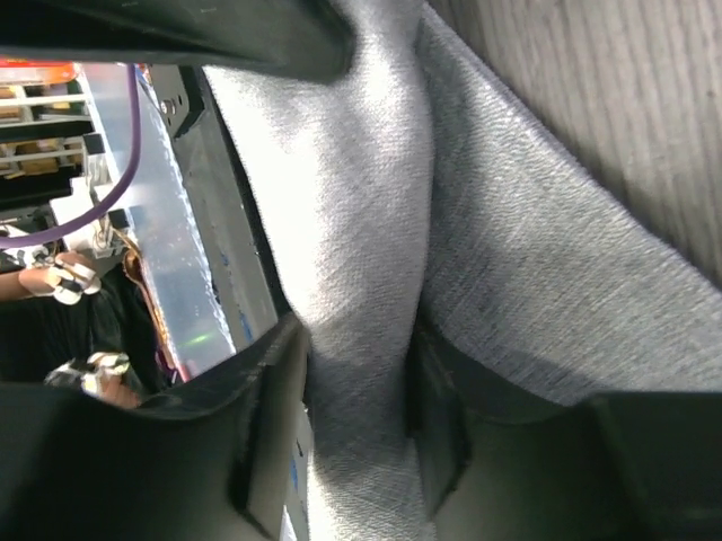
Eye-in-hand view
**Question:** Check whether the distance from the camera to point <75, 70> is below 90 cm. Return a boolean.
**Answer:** True

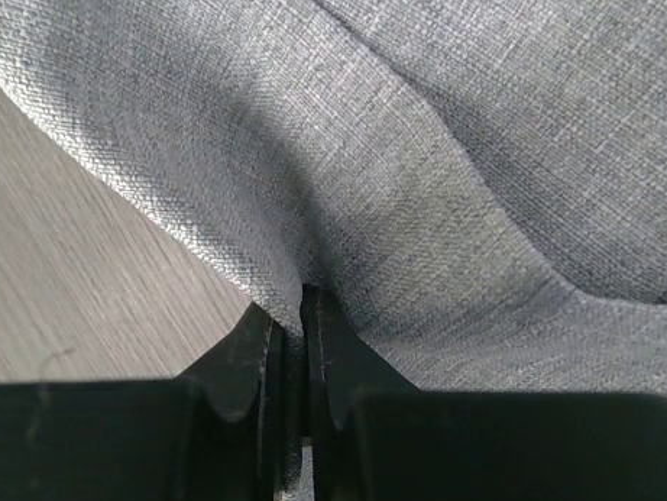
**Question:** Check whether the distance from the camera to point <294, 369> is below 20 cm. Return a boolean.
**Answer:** True

